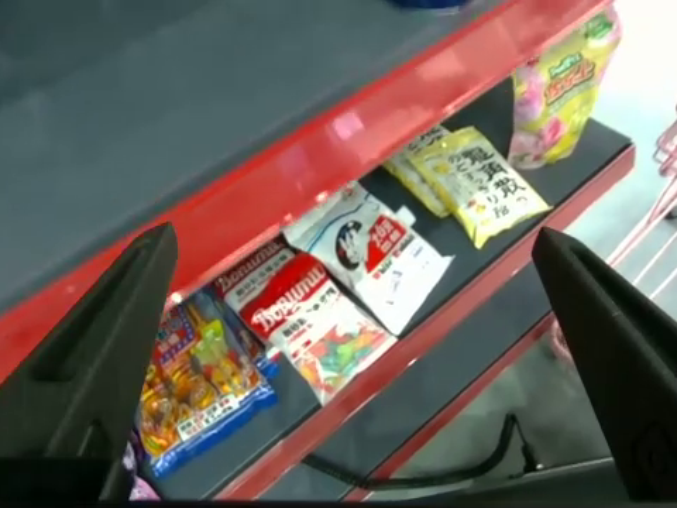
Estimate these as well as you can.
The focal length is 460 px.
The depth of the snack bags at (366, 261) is 25 in.
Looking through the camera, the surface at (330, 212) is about 26 in away.
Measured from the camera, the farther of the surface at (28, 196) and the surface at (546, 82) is the surface at (546, 82).
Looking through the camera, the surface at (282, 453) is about 22 in away.
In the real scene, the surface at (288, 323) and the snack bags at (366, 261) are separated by 5 in, point to point.
